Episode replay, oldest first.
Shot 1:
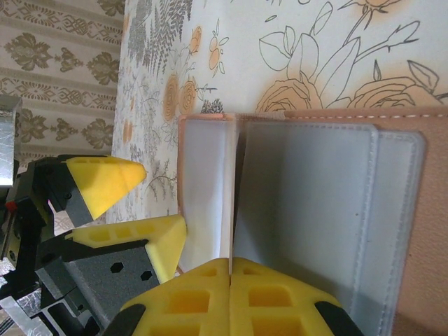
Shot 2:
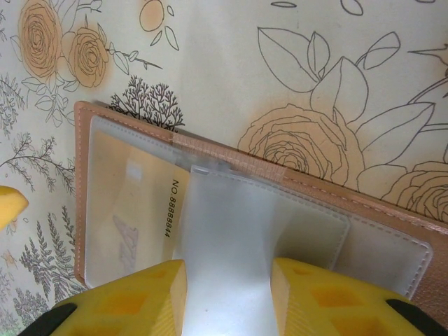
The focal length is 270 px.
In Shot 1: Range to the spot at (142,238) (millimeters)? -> 140 millimeters.
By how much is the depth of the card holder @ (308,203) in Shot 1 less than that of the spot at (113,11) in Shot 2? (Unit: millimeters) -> 26 millimeters.
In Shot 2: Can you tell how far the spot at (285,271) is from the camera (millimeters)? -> 79 millimeters.
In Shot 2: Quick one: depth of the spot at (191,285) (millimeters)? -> 110 millimeters.
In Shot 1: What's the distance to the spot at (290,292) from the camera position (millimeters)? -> 69 millimeters.
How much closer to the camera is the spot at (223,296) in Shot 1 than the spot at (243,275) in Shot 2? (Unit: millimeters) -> 34 millimeters.
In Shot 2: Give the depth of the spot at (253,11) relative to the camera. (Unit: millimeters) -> 85 millimeters.
